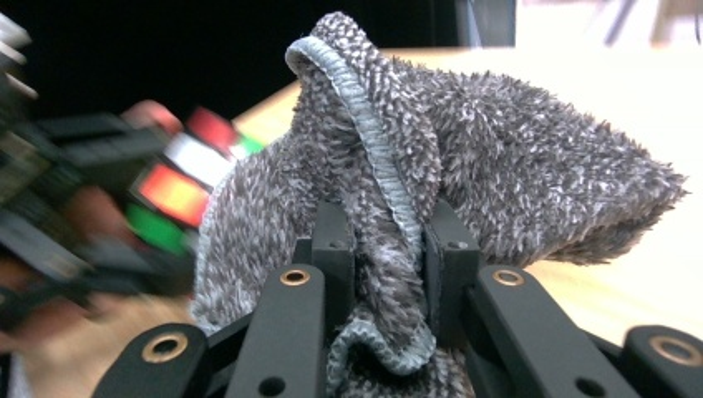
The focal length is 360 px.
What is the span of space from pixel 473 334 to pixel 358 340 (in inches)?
0.93

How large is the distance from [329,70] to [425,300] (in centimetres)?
6.0

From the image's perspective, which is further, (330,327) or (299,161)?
(299,161)

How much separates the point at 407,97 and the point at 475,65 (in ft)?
1.407

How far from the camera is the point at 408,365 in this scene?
0.076 metres

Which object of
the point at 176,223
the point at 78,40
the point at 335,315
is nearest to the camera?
the point at 335,315

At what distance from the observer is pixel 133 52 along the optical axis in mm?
841

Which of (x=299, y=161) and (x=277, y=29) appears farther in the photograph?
(x=277, y=29)

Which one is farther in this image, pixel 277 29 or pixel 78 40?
pixel 277 29

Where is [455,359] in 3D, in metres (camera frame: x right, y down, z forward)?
(0.023, 0.035, 0.079)

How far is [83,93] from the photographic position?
78.2 centimetres

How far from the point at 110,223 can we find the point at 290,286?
17.3 centimetres

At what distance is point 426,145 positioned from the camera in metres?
0.085

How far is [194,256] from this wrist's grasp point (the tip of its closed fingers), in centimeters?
5.9

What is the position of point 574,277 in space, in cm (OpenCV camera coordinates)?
(12.4, 4.4, 19.9)

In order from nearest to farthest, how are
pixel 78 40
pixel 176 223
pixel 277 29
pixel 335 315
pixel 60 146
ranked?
1. pixel 335 315
2. pixel 176 223
3. pixel 60 146
4. pixel 78 40
5. pixel 277 29

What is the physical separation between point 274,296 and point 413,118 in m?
0.051

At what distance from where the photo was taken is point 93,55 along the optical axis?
30.76 inches

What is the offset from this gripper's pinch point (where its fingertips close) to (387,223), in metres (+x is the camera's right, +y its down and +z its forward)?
(0.000, -0.001, -0.027)

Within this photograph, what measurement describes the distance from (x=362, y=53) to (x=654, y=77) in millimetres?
381

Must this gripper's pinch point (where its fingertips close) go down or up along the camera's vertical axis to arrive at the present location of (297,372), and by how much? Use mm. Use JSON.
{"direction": "down", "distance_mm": 17}

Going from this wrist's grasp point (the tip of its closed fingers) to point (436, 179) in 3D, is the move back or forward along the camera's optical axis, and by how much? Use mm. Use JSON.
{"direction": "back", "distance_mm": 27}

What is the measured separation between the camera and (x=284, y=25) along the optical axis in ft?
3.917

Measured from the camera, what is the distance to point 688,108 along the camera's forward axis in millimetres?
287

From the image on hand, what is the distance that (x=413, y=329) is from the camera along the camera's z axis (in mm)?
79

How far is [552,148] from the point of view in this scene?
115 millimetres

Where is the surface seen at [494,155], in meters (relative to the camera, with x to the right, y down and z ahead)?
(0.042, -0.013, 0.105)
